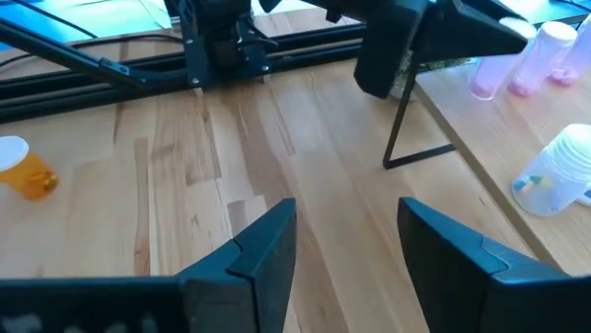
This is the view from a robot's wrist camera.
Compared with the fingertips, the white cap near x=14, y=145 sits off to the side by 34.0cm to the left.
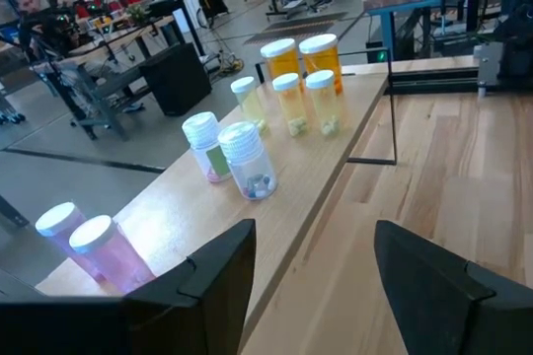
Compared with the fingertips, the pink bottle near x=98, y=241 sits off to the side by 12.4cm to the left.
